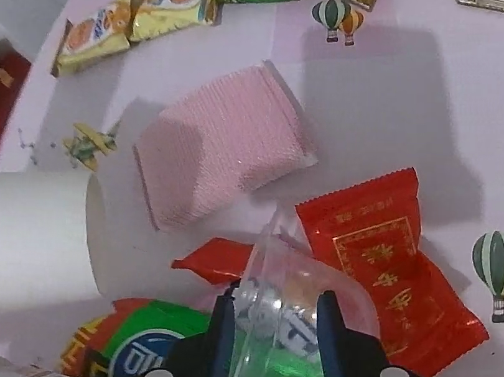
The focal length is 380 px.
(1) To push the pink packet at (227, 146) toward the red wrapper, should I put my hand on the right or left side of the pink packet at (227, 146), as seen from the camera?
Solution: Left.
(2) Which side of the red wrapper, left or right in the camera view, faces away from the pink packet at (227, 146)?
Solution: Right.
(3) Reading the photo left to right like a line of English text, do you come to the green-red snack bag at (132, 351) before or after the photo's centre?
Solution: Before.
